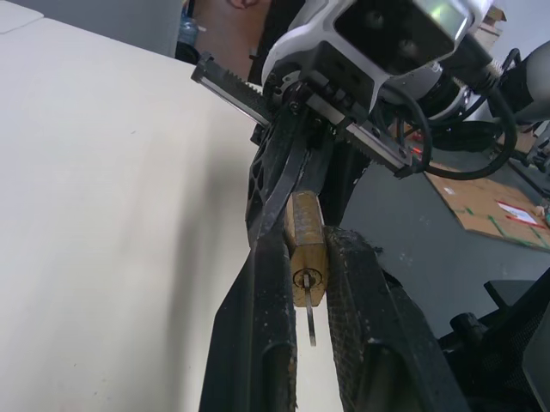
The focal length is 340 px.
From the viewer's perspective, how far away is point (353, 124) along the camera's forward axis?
149 mm

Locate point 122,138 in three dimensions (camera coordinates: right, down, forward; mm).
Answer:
(-144, -66, 320)

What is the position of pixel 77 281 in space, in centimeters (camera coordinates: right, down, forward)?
(-11.7, 4.4, 20.1)

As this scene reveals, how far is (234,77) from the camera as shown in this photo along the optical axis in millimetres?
165

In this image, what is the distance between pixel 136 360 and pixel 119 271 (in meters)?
0.059

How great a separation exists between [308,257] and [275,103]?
10.3 centimetres

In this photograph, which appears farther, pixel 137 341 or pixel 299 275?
pixel 137 341

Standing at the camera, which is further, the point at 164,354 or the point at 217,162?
the point at 217,162

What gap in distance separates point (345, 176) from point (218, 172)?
0.607 feet

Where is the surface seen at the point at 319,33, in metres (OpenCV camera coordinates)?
(0.019, -0.075, 0.144)

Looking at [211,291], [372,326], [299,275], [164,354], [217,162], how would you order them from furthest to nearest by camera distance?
[217,162]
[211,291]
[164,354]
[299,275]
[372,326]

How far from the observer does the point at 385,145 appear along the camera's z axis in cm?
15.9

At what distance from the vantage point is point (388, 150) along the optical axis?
161mm

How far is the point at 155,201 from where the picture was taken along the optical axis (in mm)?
273

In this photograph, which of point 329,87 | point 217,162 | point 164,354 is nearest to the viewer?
point 329,87

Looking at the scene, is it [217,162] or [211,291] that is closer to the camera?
[211,291]

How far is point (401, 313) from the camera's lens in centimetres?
6.4

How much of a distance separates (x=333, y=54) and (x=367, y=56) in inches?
0.57

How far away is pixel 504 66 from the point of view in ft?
0.965

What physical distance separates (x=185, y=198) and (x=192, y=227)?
0.034 metres

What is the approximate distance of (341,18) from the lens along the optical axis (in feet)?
0.424

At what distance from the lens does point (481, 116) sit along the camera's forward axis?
290 millimetres

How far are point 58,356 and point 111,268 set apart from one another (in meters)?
0.059
